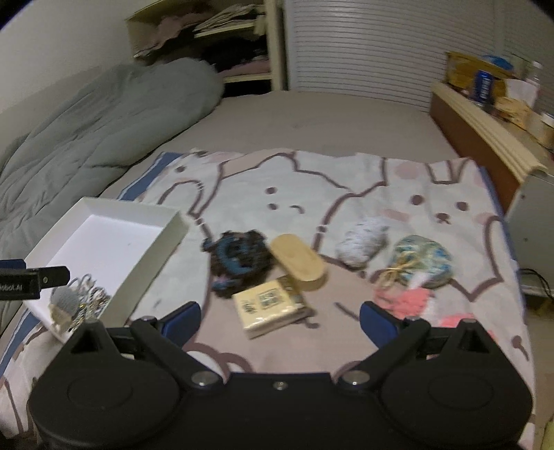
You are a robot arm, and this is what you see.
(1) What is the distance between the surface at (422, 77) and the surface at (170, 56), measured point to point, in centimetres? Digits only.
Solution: 115.2
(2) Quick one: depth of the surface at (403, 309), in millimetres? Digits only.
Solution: 235
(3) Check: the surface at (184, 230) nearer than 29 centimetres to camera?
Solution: no
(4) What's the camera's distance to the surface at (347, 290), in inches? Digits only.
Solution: 12.0
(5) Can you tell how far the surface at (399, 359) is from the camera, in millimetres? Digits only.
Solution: 62
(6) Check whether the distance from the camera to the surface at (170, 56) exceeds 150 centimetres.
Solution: no
